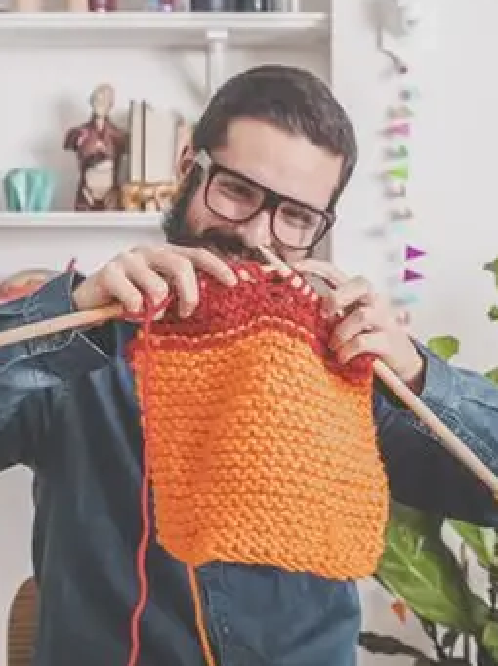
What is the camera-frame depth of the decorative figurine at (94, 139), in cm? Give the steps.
Edge pixels: (99, 85), (98, 211)
True size parallel to the image plane ≈ 26.9 cm
Size in the image = √((99 - 98)² + (211 - 85)²) = 126 px
Focal length ≈ 1510 px
Distance = focal length · true size / size in the image = 1510 · 26.9 / 126 = 322.4 cm
